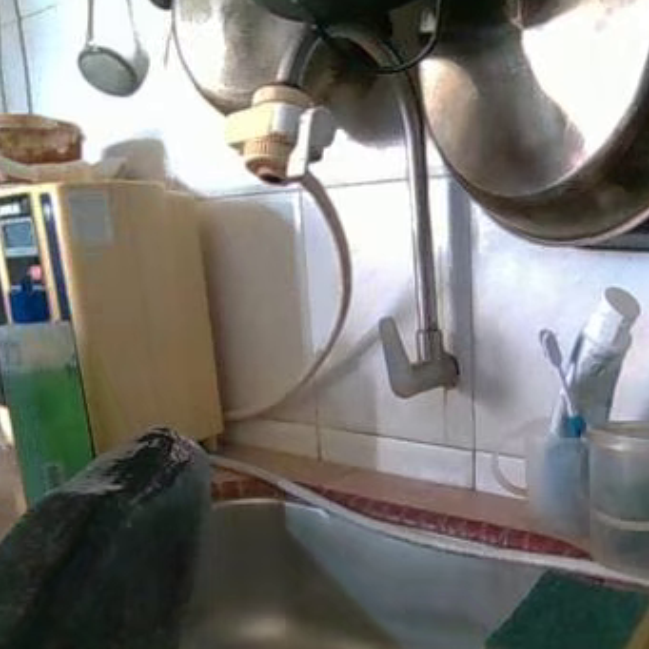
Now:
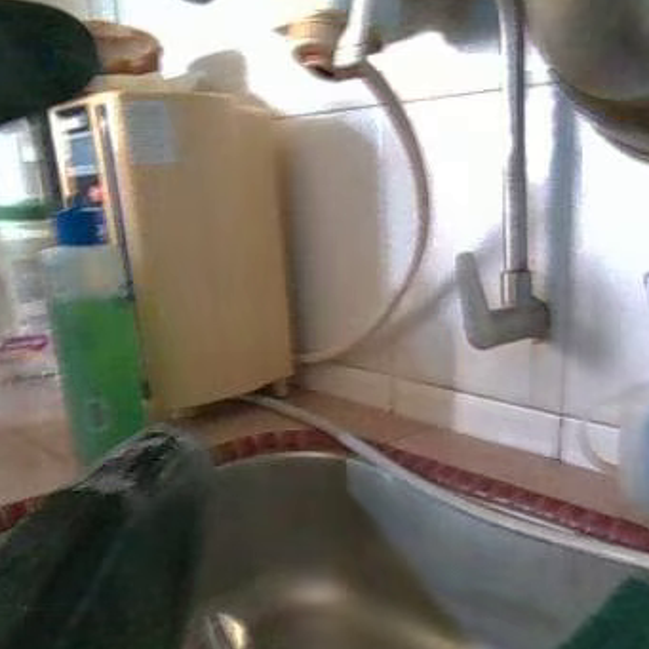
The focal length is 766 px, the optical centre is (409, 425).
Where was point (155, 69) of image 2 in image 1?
[79, 156]
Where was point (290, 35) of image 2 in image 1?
[244, 150]
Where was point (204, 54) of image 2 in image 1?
[123, 140]
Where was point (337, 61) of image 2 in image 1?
[288, 173]
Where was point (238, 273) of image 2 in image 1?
[172, 340]
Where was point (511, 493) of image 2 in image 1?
[436, 520]
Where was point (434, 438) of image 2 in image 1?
[363, 478]
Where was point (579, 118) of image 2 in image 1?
[474, 205]
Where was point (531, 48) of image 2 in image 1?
[432, 149]
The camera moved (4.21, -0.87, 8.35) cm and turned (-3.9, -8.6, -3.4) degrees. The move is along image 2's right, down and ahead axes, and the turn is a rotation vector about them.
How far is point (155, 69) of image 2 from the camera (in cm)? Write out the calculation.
In image 1: (79, 156)
Lens distortion: small
With the camera's turn undone = (79, 156) rotated by (3.9, 8.6, 3.4) degrees = (218, 96)
Parallax in x = 218 - 155 = 63 px
Pixels from centre = 218 - 409 = -191 px
Depth = (focal length * move right - pixels from centre * move ahead) / parallax = (766 * 4.21 - (-191) * 8.35) / 63 = (3224.86 - (-1594.85)) / 63 = 4819.71 / 63 = 76.5 cm
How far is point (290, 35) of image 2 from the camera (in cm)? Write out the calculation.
In image 1: (244, 150)
Lens distortion: small
With the camera's turn undone = (244, 150) rotated by (3.9, 8.6, 3.4) degrees = (377, 89)
Parallax in x = 377 - 290 = 87 px
Pixels from centre = 377 - 409 = -32 px
Depth = (focal length * move right - pixels from centre * move ahead) / parallax = (766 * 4.21 - (-32) * 8.35) / 87 = (3224.86 - (-267.2)) / 87 = 3492.06 / 87 = 40.1 cm
